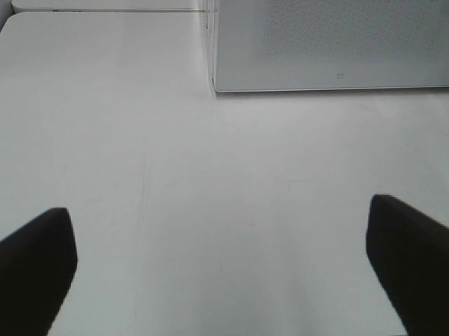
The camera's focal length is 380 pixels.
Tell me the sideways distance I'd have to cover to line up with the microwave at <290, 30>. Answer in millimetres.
right 86
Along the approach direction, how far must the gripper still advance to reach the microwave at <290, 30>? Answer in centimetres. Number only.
37.2
